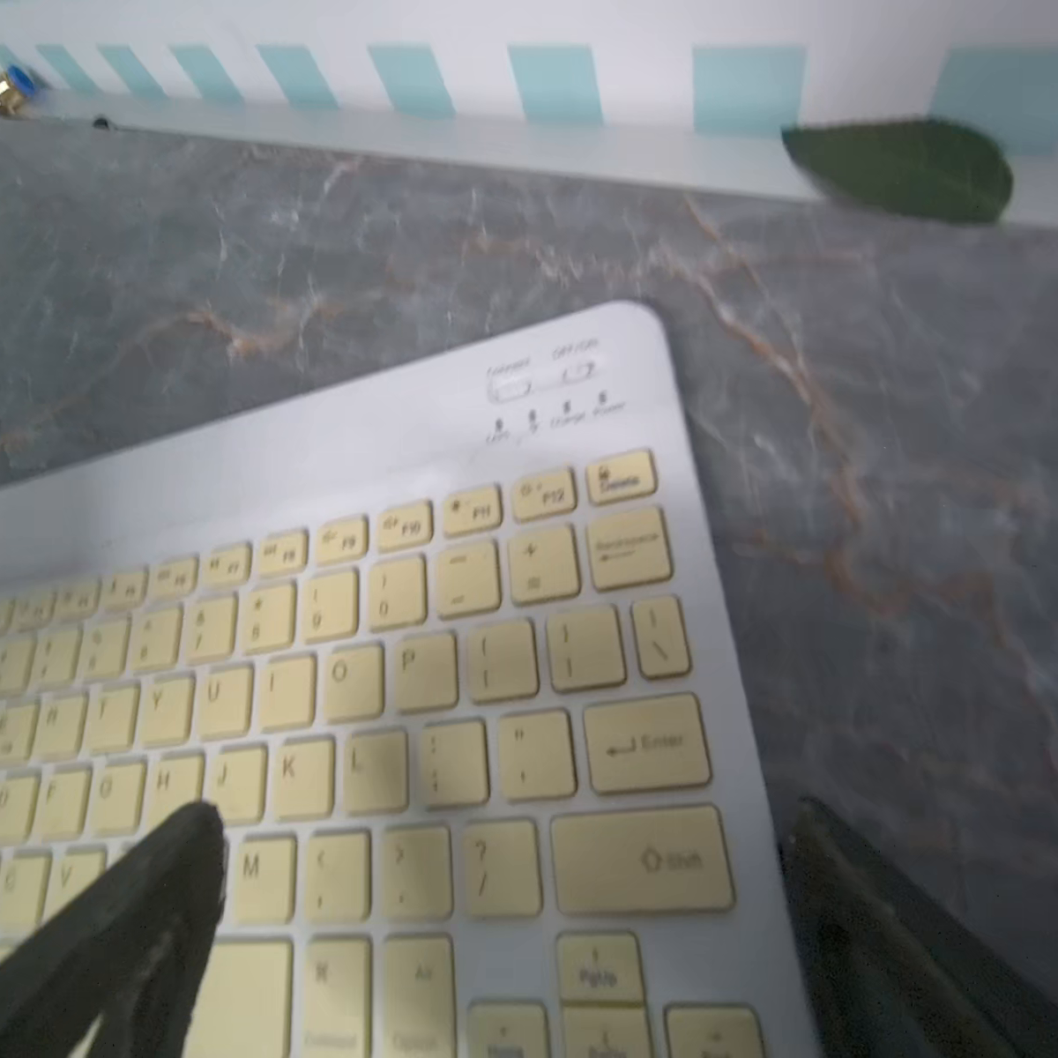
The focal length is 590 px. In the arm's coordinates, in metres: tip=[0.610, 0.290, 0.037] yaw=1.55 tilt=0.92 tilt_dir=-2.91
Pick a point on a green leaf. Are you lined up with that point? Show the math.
Green leaf: at (922, 167)
Spot straight below the gripper: (531, 844)
Error right in the image ≈ 0.101 m
Error up in the image ≈ 0.143 m
Image right, in the arm's axes = (cos(yaw), sin(yaw)) = (cos(1.55), sin(1.55)) = (0.021, 1.000)
Image up, in the arm's axes = (-sin(yaw), cos(yaw)) = (-1.000, 0.021)
Move = error right * image right + error up * image up = 0.101 * (0.021, 1.000) + 0.143 * (-1.000, 0.021) = (-0.141, 0.104) m
Target = tip + move = (0.610, 0.290) + (-0.141, 0.104) = (0.469, 0.394) m
Distance to move = sqrt((-0.141)^2 + 0.104^2) = 0.175 m
Lined up (within 0.02 m)? 0.175 >= 0.02, so no
